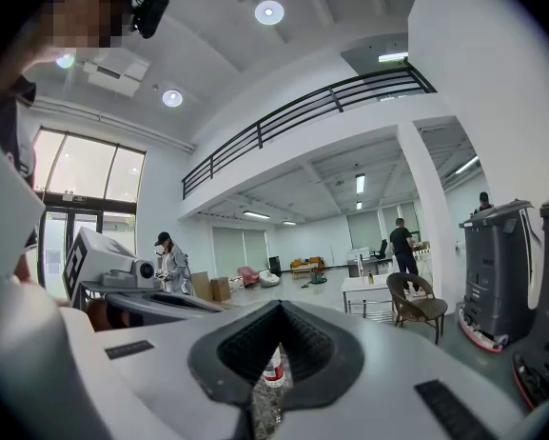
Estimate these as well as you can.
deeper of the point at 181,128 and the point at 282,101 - the point at 181,128
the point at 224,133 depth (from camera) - 3.29 m
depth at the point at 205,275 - 3.99 m
